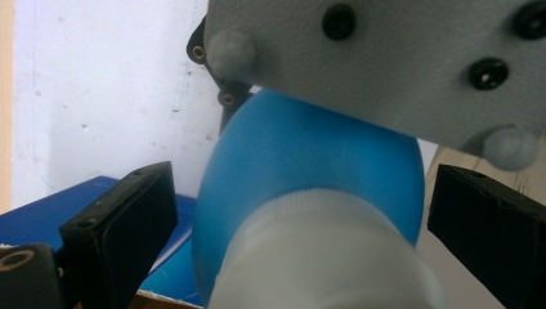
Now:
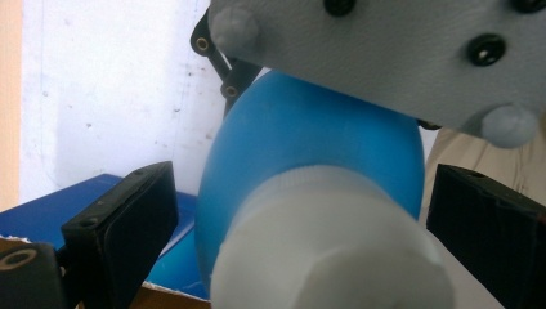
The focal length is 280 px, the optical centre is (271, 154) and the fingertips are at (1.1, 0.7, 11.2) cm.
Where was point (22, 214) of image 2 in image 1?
[17, 220]
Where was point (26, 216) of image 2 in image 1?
[22, 222]
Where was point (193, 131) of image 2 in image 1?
[193, 132]
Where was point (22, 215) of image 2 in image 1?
[17, 221]
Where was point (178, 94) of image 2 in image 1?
[177, 94]
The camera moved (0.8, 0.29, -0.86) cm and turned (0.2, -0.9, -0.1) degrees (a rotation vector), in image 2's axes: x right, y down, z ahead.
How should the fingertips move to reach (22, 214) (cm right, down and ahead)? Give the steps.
In image 1: (17, 220)
Lens distortion: small
Corrected for the turn = (17, 220) rotated by (-0.2, 0.9, 0.1) degrees = (25, 220)
Shift in y = 220 - 214 = 6 px, too small to triangulate
Depth by eye ≈ 23.6 cm
Right of the camera ≈ -21.3 cm
Down from the camera ≈ 5.1 cm
From the fingertips = (right, down, depth) - fingertips = (-21.3, 5.1, 23.6) - (1.1, 0.7, 11.2) = (-22.4, 4.4, 12.4) cm
Between the fingers? no
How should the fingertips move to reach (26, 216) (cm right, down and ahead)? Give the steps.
In image 1: (22, 222)
Lens distortion: small
Corrected for the turn = (22, 222) rotated by (-0.2, 0.9, 0.1) degrees = (29, 222)
Shift in y = 222 - 216 = 6 px, too small to triangulate
Depth by eye ≈ 23.4 cm
Right of the camera ≈ -20.8 cm
Down from the camera ≈ 5.3 cm
From the fingertips = (right, down, depth) - fingertips = (-20.8, 5.3, 23.4) - (1.1, 0.7, 11.2) = (-21.9, 4.6, 12.2) cm
Between the fingers? no
